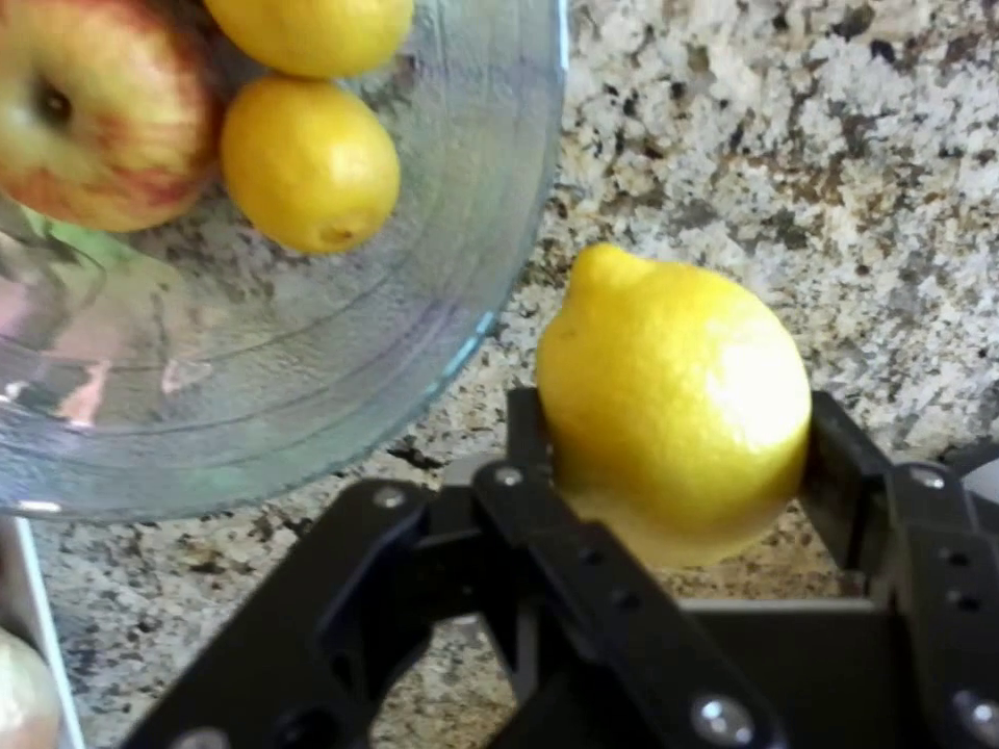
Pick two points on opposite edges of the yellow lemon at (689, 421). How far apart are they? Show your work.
Actual size ≈ 5.6 cm
Endpoints: (536, 382), (805, 451)
Size in the image = √((805 − 536)² + (451 − 382)²) = 278 px
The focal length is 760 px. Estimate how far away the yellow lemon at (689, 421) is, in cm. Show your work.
Depth = focal length × actual size / size in the image = 760 × 5.6 / 278 = 15.3 cm
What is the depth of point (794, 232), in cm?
33.8
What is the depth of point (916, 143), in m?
0.32
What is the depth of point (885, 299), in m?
0.35
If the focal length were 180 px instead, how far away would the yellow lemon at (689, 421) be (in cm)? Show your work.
Depth = focal length × actual size / size in the image = 180 × 5.6 / 278 = 3.6 cm
